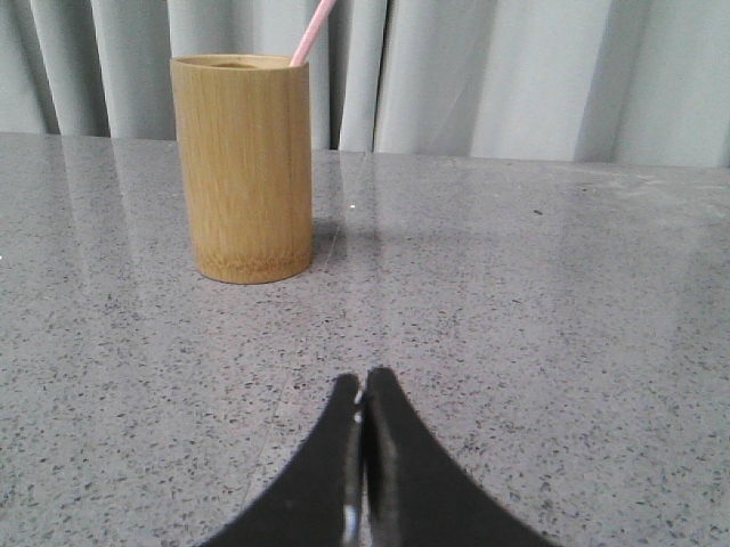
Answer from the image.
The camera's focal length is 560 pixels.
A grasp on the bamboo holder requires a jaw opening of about 7.6 cm.
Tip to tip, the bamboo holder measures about 14.6 cm.
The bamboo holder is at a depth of 31.7 cm.
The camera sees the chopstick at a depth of 31.9 cm.
